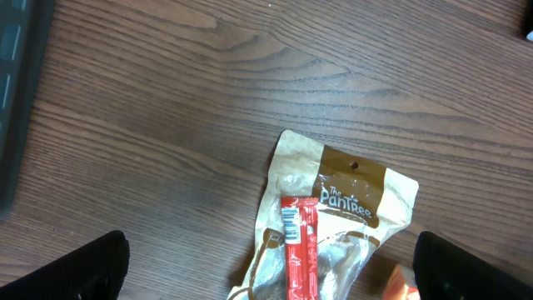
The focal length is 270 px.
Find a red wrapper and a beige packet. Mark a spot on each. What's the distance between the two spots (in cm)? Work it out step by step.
Red wrapper: pixel (298, 207), depth: about 24.4 cm
Beige packet: pixel (365, 192), depth: about 25.8 cm
Difference in the image plane: about 6.6 cm
Depth difference = 25.8 - 24.4 = 1.4 cm
Straight-line distance = sqrt(difference in the image plane^2 + depth difference^2) = sqrt(6.6^2 + 1.4^2) = 6.7 cm
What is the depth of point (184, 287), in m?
0.28
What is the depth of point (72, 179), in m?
0.26
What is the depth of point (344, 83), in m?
0.26
